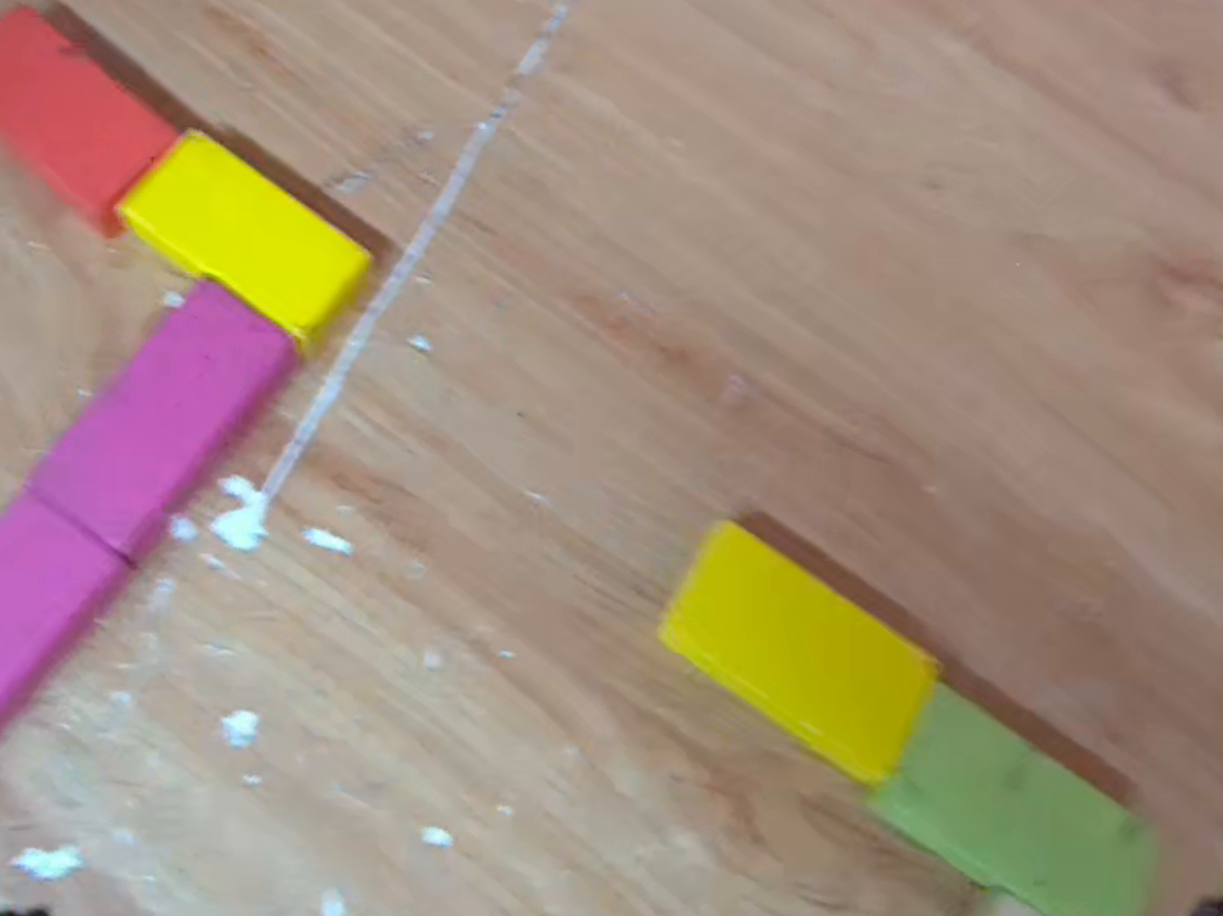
Query: Across, is the green block seen at 976,798 bigger than 20 mm?
Result: Yes.
Query: Measured side to side, is the yellow block seen at 790,646 larger than 60 mm?
Result: No.
Query: Need the yellow block seen at 790,646's length. A rough figure will do.
Result: 61 mm.
Query: Not the pixel distance, the real one: how far is the yellow block seen at 790,646 from the green block seen at 976,798? A rough figure will do.
Result: 53 mm.
